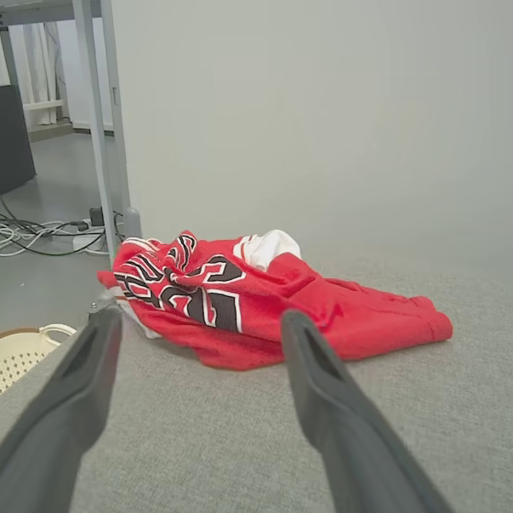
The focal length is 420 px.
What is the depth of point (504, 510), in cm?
19.7
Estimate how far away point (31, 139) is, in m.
3.199
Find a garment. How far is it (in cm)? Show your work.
Pixel: (208, 300)
Endpoints: (123, 295), (445, 316)
Size in the image = sqrt((445 - 123)**2 + (316 - 295)**2) = 323 px
Real size ~ 24.8 cm
Depth = focal length * real size / size in the image = 420 * 24.8 / 323 = 32.2 cm
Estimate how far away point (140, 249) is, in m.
0.409
